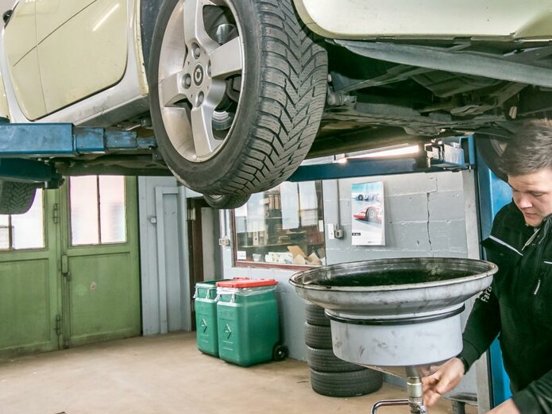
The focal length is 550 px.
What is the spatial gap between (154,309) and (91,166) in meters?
5.00

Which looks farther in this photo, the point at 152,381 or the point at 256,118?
the point at 152,381

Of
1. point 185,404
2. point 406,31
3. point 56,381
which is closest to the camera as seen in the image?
point 406,31

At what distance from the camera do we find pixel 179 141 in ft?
5.47

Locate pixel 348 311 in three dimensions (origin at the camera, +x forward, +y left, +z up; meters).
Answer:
(1.31, -0.18, -0.25)

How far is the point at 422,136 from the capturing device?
8.47 feet

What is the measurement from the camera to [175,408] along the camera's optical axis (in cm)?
433

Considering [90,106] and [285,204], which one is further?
[285,204]

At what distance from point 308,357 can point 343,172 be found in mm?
2221

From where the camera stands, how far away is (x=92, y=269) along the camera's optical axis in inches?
285

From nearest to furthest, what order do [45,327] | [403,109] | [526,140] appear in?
[526,140], [403,109], [45,327]

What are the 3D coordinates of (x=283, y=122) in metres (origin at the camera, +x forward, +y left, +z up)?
(1.35, -0.02, 0.20)

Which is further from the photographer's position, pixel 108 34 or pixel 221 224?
pixel 221 224

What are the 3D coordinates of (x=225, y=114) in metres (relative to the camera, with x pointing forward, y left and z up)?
(1.54, 0.14, 0.26)

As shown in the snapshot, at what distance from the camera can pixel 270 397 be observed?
4.45 metres

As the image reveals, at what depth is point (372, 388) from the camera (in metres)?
4.41

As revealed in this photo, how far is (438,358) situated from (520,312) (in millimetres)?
476

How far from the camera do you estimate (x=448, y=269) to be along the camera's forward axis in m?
1.67

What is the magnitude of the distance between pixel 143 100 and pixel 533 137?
131 centimetres

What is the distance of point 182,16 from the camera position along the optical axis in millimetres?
1601

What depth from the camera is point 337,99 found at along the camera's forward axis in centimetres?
158

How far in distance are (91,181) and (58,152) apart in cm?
567

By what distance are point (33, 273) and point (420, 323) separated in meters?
6.47
